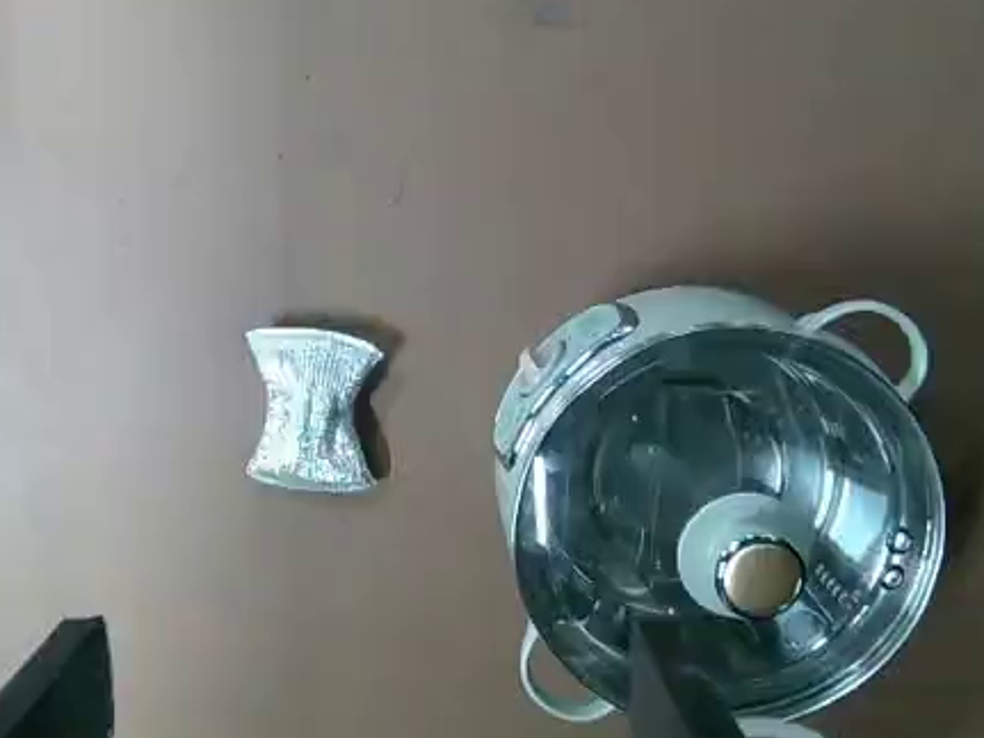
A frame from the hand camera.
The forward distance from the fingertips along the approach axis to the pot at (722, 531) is 28.4 cm.
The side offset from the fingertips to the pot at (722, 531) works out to 15.7 cm to the right.
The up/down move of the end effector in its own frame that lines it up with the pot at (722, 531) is 8.8 cm down.
